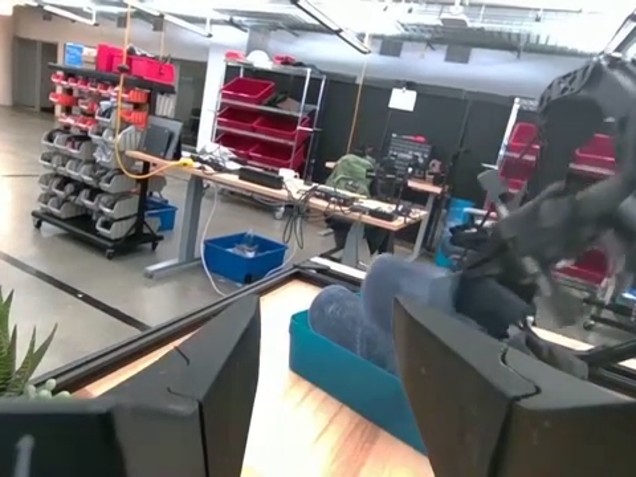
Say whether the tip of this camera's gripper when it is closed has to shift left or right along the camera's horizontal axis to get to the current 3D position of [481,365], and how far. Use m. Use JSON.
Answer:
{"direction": "right", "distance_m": 0.023}

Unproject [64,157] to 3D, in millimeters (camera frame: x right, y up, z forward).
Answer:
(-2177, 699, 3526)

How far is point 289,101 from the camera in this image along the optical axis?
5743 mm

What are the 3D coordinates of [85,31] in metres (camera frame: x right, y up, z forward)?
(-3.148, 2.807, 5.582)

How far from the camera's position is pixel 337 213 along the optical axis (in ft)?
8.004

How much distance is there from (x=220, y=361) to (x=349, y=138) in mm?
5611

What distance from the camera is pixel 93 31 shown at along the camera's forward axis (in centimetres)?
558.6

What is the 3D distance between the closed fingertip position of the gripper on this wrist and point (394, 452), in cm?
39.3

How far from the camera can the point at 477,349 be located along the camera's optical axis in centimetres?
7.5

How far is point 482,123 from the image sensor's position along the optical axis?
16.333ft

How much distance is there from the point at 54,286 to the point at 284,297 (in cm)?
252.7

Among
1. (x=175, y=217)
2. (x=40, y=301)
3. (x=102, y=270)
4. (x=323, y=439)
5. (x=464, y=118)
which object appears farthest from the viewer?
(x=464, y=118)

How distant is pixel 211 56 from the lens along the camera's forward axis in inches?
232.41

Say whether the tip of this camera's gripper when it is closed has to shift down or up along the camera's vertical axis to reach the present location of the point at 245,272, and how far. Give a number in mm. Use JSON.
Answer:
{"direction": "down", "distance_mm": 245}

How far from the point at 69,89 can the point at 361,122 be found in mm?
3279

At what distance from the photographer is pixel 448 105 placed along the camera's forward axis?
5.074 metres

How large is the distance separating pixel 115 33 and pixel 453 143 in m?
4.651

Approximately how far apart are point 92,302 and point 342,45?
4.565 meters

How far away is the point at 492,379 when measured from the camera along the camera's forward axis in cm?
6.5

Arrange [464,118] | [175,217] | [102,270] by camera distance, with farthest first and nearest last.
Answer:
[464,118] > [175,217] > [102,270]

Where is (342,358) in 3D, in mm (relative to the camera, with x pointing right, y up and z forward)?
(27, -137, 490)

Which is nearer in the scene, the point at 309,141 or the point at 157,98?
the point at 157,98

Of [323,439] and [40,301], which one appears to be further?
[40,301]

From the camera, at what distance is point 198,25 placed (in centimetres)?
583.4

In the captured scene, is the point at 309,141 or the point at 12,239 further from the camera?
the point at 309,141

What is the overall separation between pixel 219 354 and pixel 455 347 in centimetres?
4.1

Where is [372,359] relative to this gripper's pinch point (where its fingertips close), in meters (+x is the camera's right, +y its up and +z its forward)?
(0.060, -0.120, 0.390)
